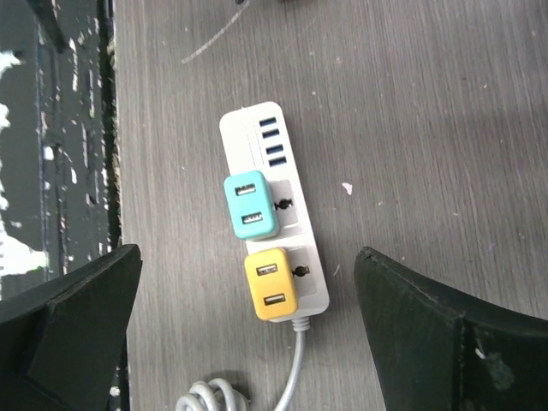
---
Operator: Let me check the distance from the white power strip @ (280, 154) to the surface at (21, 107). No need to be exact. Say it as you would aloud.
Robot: Twenty-five centimetres.
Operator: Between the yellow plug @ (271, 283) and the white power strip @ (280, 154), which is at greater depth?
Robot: The white power strip.
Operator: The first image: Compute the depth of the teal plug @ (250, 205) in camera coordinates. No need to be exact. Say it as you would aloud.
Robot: Twenty-two centimetres.
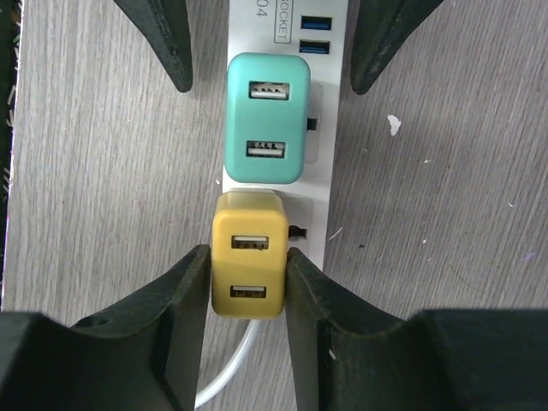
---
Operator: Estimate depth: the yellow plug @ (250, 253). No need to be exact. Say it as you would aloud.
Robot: Twelve centimetres.
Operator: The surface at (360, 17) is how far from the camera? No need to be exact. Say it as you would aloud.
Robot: Fifteen centimetres.
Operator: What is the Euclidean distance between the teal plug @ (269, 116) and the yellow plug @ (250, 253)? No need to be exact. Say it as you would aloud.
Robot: Four centimetres.
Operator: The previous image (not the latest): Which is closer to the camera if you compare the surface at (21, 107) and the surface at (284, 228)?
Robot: The surface at (284, 228).
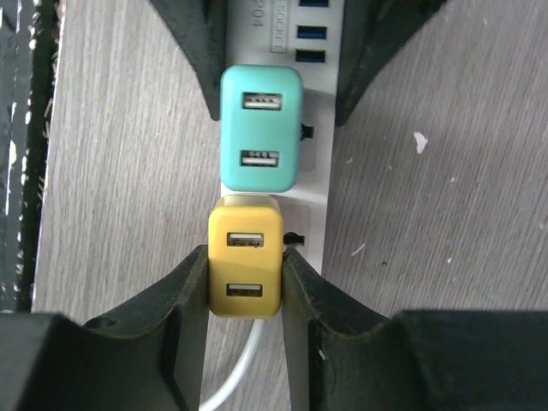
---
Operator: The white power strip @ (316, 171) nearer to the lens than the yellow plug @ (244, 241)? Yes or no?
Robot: No.
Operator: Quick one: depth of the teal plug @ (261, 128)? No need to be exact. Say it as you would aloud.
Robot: Twelve centimetres.
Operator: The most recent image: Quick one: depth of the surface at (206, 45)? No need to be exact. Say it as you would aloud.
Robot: Twelve centimetres.
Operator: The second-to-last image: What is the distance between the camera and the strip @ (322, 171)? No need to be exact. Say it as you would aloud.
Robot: Seventeen centimetres.
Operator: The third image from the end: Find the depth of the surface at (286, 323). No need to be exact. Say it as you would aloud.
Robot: Twenty-nine centimetres.
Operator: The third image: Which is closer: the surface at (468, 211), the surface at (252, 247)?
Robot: The surface at (252, 247).
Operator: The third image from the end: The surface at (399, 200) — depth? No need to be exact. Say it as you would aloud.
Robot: Twenty-nine centimetres.
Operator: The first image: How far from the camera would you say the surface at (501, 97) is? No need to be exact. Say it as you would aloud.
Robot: Twenty-nine centimetres.
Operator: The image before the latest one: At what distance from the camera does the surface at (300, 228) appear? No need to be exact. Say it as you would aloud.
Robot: Seventeen centimetres.
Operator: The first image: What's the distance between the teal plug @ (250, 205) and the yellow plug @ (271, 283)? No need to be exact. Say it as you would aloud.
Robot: Five centimetres.
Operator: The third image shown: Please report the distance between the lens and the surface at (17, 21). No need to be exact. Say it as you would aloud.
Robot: Eighteen centimetres.
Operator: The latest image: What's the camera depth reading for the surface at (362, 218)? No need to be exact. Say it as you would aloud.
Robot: Twenty centimetres.
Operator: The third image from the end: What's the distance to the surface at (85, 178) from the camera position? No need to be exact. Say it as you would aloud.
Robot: Thirty-two centimetres.
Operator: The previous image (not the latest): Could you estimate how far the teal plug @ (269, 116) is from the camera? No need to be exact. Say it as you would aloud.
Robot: Twelve centimetres.
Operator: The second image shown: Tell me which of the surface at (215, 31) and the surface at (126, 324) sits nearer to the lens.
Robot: The surface at (126, 324).
